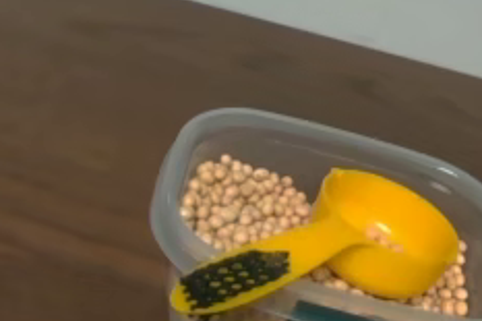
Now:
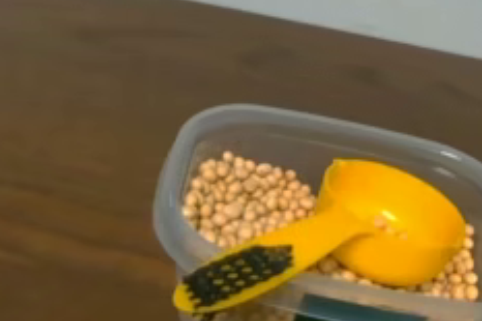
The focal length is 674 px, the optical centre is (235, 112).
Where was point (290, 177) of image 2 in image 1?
[286, 183]
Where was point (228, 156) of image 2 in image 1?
[226, 159]
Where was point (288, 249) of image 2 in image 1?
[285, 255]
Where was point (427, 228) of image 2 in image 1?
[420, 242]
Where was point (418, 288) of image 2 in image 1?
[409, 301]
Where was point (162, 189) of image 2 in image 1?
[161, 188]
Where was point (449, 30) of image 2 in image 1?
[448, 46]
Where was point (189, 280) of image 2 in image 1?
[186, 281]
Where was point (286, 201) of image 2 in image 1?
[282, 208]
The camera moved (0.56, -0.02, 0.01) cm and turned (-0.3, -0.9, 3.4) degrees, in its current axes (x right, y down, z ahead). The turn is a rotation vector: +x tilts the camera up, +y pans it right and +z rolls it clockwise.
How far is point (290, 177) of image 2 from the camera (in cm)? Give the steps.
In image 1: (286, 183)
Lens distortion: small
With the camera's turn undone = (286, 183) rotated by (0.3, 0.9, -3.4) degrees = (301, 176)
Parallax in x = 301 - 290 = 11 px
Pixels from centre = 301 - 235 = 66 px
Depth = (focal length * move right - pixels from centre * move ahead) / parallax = (674 * 0.56 - 66 * 0.01) / 11 = (377.44 - 0.66) / 11 = 376.78 / 11 = 34.3 cm
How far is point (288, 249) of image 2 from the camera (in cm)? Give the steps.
In image 1: (285, 255)
Lens distortion: small
With the camera's turn undone = (285, 255) rotated by (0.3, 0.9, -3.4) degrees = (304, 248)
Parallax in x = 304 - 288 = 16 px
Pixels from centre = 304 - 235 = 69 px
Depth = (focal length * move right - pixels from centre * move ahead) / parallax = (674 * 0.56 - 69 * 0.01) / 16 = (377.44 - 0.69) / 16 = 376.75 / 16 = 23.5 cm
